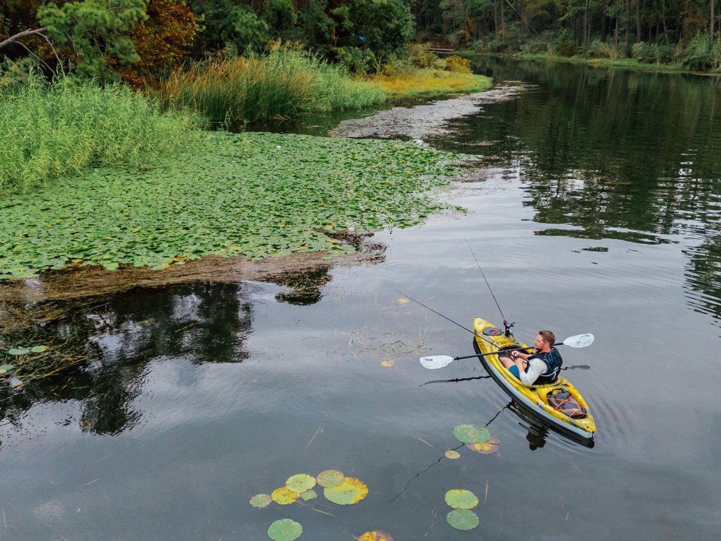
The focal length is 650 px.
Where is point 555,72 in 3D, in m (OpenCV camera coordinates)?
(15.17, -15.38, 50.26)

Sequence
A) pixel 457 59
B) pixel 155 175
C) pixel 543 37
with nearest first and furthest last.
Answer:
pixel 155 175
pixel 457 59
pixel 543 37

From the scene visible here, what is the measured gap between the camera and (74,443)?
16.8ft

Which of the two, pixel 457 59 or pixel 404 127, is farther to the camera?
pixel 457 59

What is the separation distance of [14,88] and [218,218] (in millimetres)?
7396

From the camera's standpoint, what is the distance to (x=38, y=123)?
1210 cm

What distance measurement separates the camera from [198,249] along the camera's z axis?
8868 mm

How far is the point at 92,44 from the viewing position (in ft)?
54.8

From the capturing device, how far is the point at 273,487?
4.60 meters

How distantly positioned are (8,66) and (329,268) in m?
10.9

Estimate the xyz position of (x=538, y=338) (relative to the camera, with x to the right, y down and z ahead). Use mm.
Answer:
(1580, 605, 5728)

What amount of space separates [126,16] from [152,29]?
8.52ft

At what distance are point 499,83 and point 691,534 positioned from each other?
38.5m

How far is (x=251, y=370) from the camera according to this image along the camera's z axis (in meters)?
6.17

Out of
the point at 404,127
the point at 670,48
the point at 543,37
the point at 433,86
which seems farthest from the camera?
the point at 543,37

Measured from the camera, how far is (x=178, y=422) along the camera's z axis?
212 inches

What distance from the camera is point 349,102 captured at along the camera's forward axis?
24927 mm

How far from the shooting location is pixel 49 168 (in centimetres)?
1170

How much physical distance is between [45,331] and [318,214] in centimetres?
474

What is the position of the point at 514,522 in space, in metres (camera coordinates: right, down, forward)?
(1.01, 1.65, 4.23)

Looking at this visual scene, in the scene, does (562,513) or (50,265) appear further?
(50,265)

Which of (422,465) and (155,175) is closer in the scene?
(422,465)

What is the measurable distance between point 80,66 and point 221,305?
11408 millimetres
